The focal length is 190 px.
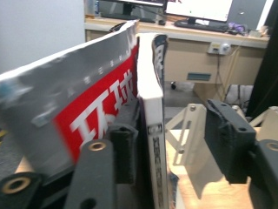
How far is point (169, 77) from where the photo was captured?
1603mm

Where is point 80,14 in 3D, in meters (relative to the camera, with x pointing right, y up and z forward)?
(-0.387, 0.599, 1.279)

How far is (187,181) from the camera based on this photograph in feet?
1.145

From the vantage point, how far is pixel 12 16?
4.101ft

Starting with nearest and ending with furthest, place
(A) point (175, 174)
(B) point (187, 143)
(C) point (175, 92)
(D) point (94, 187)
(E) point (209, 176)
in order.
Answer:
(D) point (94, 187) → (E) point (209, 176) → (B) point (187, 143) → (A) point (175, 174) → (C) point (175, 92)

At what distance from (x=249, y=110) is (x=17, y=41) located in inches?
73.23

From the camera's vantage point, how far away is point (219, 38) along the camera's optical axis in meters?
1.463

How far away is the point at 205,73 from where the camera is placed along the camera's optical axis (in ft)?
5.290

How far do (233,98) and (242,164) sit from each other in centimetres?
226.1

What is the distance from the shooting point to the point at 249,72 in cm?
166.0

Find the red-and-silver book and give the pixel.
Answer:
(56,108)

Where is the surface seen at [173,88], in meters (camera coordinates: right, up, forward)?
(0.430, 0.199, 2.310)

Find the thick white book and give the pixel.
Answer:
(152, 126)

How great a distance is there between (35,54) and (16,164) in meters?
0.742

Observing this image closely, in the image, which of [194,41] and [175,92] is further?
[175,92]

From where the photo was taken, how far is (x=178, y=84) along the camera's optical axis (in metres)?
2.350

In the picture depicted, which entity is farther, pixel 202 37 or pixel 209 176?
pixel 202 37

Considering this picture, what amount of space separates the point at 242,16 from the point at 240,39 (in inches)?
56.39

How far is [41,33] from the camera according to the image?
1313 millimetres
